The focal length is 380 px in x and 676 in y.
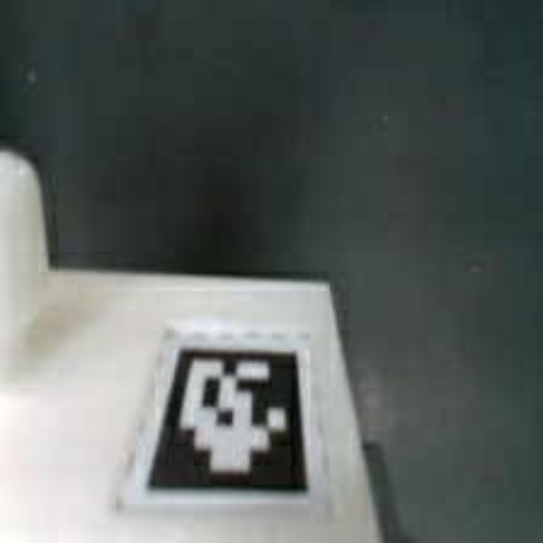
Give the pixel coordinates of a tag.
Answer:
(231, 418)

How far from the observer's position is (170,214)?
12.9 cm

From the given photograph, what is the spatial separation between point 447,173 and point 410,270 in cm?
2.1

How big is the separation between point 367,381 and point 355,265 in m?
0.026

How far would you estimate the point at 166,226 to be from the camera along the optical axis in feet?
0.428

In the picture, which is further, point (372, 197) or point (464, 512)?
point (464, 512)

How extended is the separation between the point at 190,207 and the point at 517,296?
0.111 m

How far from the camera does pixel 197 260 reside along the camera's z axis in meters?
0.133

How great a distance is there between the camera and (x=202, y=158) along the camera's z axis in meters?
0.125

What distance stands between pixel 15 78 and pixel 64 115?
1.6 centimetres

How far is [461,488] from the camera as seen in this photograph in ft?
0.484

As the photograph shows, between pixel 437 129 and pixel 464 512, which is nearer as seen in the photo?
pixel 437 129

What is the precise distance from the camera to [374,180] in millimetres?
123

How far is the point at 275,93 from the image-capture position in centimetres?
11.9

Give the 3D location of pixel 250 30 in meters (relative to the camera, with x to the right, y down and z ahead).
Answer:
(-0.007, -0.040, 0.115)

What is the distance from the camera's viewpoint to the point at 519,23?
4.38 inches

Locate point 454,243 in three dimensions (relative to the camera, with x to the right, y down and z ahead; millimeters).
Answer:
(59, -4, 127)

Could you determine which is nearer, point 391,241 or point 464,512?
point 391,241
